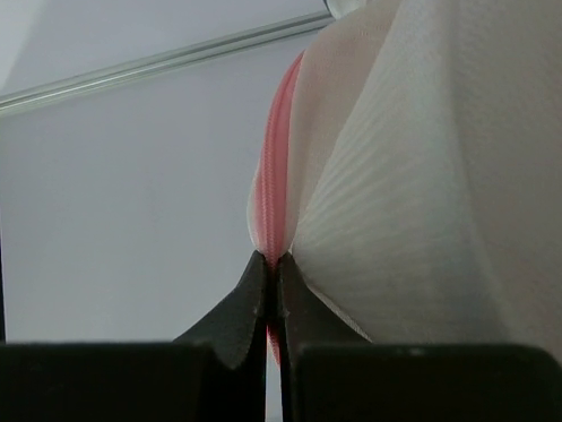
In this image, the depth of pixel (9, 291) is roughly 97.8 centimetres.
The distance from the camera to pixel (210, 75) comes out to 96.9 centimetres.
Measured from the camera, pixel (33, 128) is 102.0 centimetres away.
Pixel (79, 327) has a depth from the camera of 93.9 centimetres.
The scene depth at pixel (135, 317) is 92.3 centimetres.
The distance between the lens and pixel (217, 166) is 94.1 centimetres.
Pixel (92, 56) appears at a camera distance of 93.9 centimetres.
